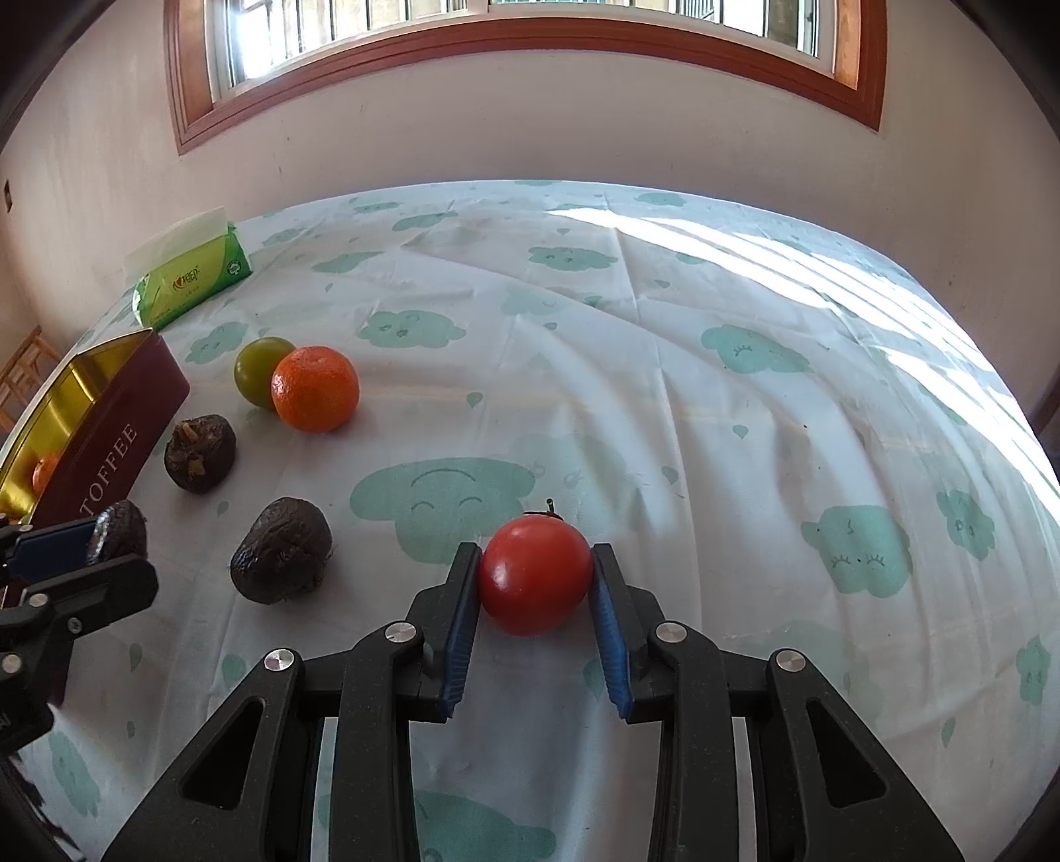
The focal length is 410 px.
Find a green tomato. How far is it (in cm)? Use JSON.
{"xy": [256, 363], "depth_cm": 16.0}
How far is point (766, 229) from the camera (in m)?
0.369
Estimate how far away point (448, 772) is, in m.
0.086
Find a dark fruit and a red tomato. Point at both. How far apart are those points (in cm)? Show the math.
Dark fruit: pixel (281, 557), depth ≈ 10.3 cm
Red tomato: pixel (535, 573), depth ≈ 9.8 cm
Difference in the image plane ≈ 7.6 cm
Depth difference = 10.3 - 9.8 = 0.5 cm
Distance = √(difference in the image plane² + depth difference²) = √(7.6² + 0.5²) = 7.6 cm
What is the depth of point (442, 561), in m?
0.131
